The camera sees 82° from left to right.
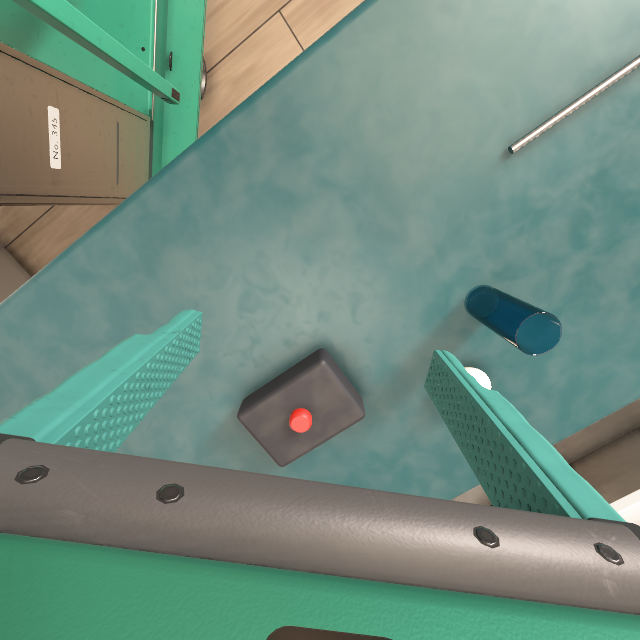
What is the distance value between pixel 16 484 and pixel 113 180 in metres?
0.831

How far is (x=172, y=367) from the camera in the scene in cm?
16.5

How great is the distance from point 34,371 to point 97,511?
0.569 m

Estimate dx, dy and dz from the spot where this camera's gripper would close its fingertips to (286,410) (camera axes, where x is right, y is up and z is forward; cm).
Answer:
(-4.0, -9.7, 25.8)

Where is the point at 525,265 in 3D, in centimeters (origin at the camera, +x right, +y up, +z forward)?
(25.7, 6.8, 46.3)

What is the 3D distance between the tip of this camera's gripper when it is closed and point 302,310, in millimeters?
274

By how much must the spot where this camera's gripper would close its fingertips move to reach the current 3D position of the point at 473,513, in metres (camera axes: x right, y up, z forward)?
(0.033, -0.022, -0.133)

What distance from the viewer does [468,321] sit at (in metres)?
0.484

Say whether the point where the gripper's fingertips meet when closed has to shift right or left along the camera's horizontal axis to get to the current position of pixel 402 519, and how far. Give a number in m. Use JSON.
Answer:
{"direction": "right", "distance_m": 0.017}

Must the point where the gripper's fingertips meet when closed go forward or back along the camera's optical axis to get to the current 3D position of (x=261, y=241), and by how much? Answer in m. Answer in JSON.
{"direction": "forward", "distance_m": 0.247}

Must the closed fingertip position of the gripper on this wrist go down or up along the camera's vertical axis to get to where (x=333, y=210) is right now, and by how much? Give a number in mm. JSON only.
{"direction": "up", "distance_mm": 149}

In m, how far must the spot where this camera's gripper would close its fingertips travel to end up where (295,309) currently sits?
0.275

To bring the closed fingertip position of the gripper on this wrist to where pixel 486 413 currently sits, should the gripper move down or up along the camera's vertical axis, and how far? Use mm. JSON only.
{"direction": "down", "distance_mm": 19}

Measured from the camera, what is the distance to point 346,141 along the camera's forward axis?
0.422m

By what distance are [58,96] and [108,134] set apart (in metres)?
0.142

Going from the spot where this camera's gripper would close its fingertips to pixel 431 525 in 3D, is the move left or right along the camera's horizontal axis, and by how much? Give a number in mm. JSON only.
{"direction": "right", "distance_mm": 23}

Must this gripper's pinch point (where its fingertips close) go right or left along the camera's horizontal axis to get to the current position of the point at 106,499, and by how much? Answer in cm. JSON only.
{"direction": "left", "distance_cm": 3.4}

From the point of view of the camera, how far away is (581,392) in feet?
1.684

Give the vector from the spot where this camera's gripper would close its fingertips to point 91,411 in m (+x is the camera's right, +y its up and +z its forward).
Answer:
(-0.062, -0.008, -0.105)

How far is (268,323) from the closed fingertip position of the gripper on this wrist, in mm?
285
